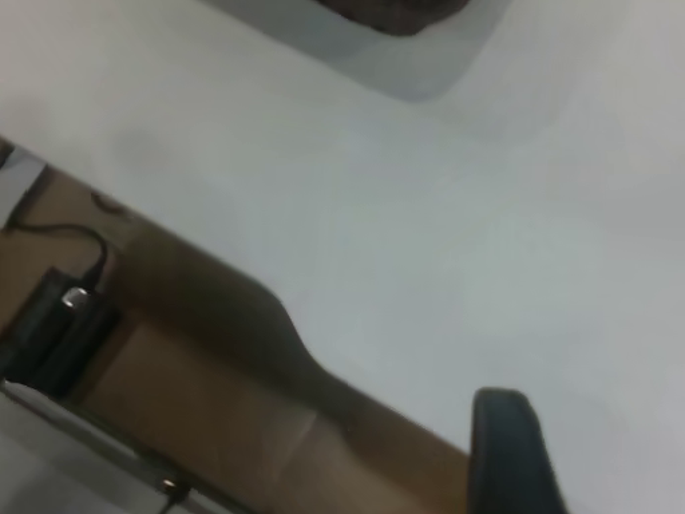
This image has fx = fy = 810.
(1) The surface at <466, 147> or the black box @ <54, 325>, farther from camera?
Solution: The black box @ <54, 325> is farther.
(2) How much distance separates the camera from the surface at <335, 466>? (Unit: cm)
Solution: Estimated at 129.8 cm.
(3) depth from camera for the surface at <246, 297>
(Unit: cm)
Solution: Somewhere near 137.2 cm.
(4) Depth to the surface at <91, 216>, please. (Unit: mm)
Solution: Around 1429 mm.
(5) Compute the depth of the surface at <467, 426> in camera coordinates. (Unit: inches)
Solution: The depth is 17.6 in.
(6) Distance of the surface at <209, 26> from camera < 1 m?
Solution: yes
